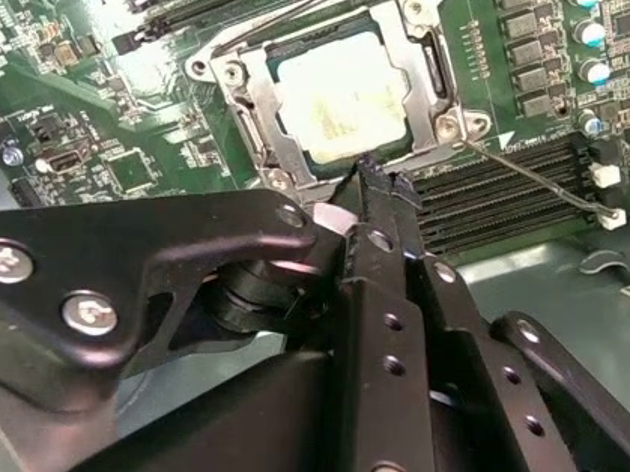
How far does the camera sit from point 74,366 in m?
0.065

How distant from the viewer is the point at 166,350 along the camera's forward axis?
0.097 m

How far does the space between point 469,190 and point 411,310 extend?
0.157 m

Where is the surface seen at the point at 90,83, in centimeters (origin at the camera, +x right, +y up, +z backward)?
(-8.5, 5.8, -22.9)

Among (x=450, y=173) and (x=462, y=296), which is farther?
(x=450, y=173)

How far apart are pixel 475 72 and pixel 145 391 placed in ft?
0.640

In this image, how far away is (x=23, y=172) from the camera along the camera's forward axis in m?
0.249

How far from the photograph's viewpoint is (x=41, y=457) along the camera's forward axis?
0.210 ft

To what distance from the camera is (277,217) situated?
0.112 meters

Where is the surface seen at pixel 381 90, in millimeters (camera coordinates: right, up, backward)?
(24, 53, -218)

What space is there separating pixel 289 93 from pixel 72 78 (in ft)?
0.273

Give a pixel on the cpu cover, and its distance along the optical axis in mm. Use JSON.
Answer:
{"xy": [250, 122], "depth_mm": 228}

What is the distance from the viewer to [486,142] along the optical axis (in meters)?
0.235

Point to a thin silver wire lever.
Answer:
(545, 182)

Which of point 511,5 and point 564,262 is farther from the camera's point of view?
point 564,262

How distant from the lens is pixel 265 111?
8.85 inches

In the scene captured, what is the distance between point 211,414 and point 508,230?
8.17 inches

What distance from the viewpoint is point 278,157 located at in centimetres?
23.4

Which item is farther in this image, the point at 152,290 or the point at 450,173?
the point at 450,173
